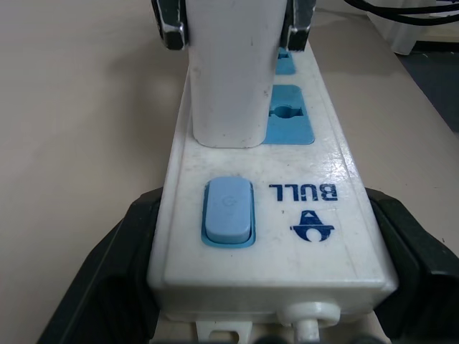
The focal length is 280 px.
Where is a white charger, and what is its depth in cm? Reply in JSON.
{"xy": [241, 72], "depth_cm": 7.2}
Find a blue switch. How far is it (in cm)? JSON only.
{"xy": [227, 213], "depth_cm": 6.9}
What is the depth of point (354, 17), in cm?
22.6
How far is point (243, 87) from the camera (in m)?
0.075
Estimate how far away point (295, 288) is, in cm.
6.3
